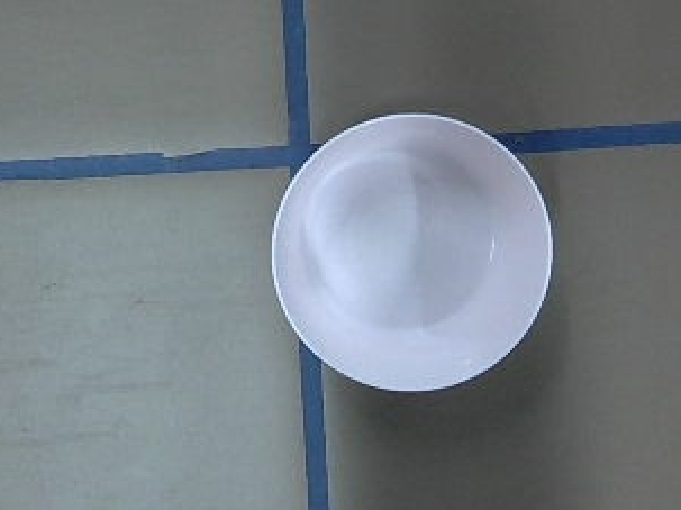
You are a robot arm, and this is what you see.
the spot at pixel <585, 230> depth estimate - 494 mm
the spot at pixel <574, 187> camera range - 490 mm
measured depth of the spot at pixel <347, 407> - 504 mm
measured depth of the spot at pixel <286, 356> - 500 mm
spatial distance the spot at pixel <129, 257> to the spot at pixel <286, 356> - 88 mm
